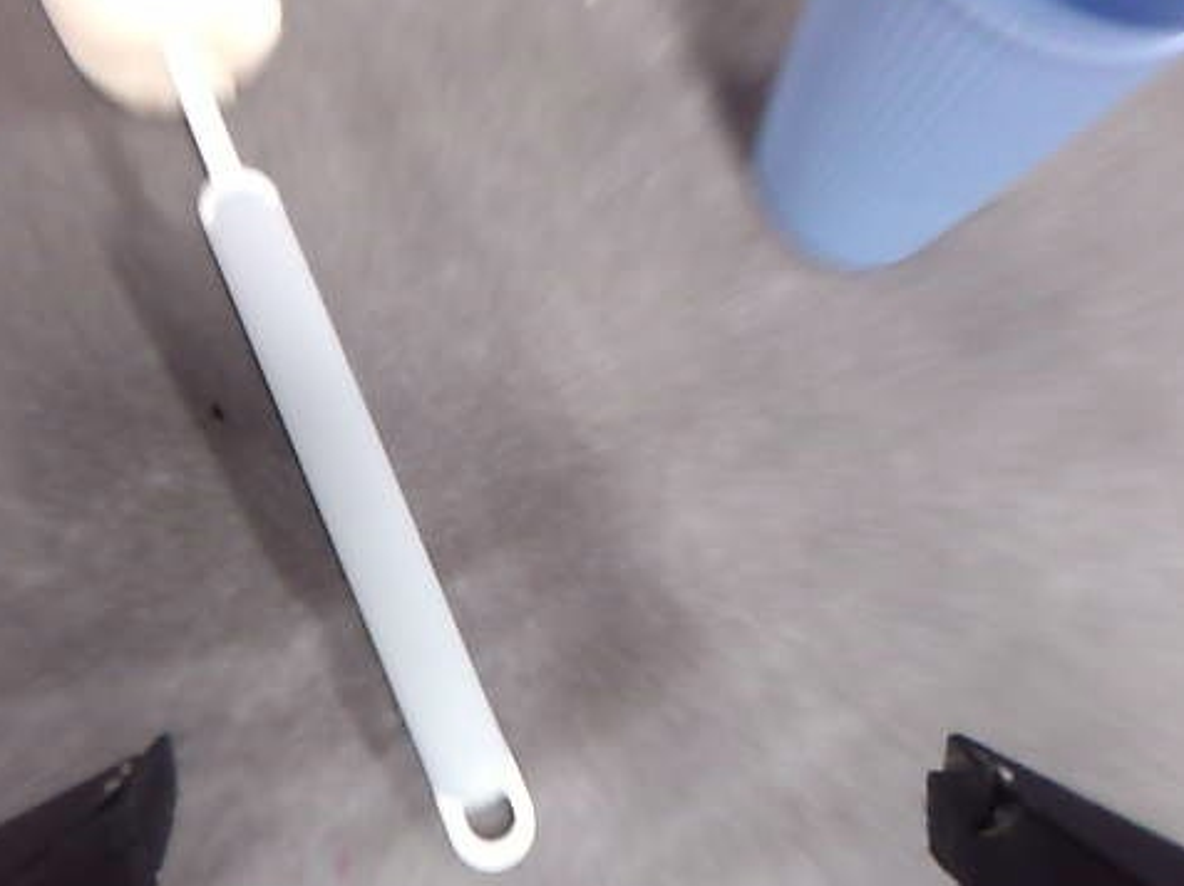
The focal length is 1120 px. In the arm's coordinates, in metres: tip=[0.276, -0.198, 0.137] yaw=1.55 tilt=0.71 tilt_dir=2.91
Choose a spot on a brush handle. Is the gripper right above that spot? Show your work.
Brush handle: at (353, 512)
Spot straight below the gripper: (461, 855)
Offset right in the picture ~ -0.027 m
Offset up in the picture ~ 0.072 m
Picture right, in the arm's axes = (cos(yaw), sin(yaw)) = (cos(1.55), sin(1.55)) = (0.021, 1.000)
Picture up, in the arm's axes = (-sin(yaw), cos(yaw)) = (-1.000, 0.021)
Move = offset right * picture right + offset up * picture up = -0.027 * (0.021, 1.000) + 0.072 * (-1.000, 0.021) = (-0.073, -0.025) m
Target = tip + move = (0.276, -0.198) + (-0.073, -0.025) = (0.203, -0.223) m
Distance to move = sqrt((-0.073)**2 + (-0.025)**2) = 0.077 m
Lined up (within 0.02 m)? 0.077 >= 0.02, so no
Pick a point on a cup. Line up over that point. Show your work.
Cup: at (966, 78)
Spot straight below the gripper: (461, 855)
Offset right in the picture ~ 0.094 m
Offset up in the picture ~ 0.150 m
Picture right, in the arm's axes = (cos(yaw), sin(yaw)) = (cos(1.55), sin(1.55)) = (0.021, 1.000)
Picture up, in the arm's axes = (-sin(yaw), cos(yaw)) = (-1.000, 0.021)
Move = offset right * picture right + offset up * picture up = 0.094 * (0.021, 1.000) + 0.150 * (-1.000, 0.021) = (-0.148, 0.097) m
Target = tip + move = (0.276, -0.198) + (-0.148, 0.097) = (0.128, -0.101) m
Distance to move = sqrt((-0.148)**2 + 0.097**2) = 0.177 m
Lined up before the move (within 0.02 m)? 0.177 >= 0.02, so no
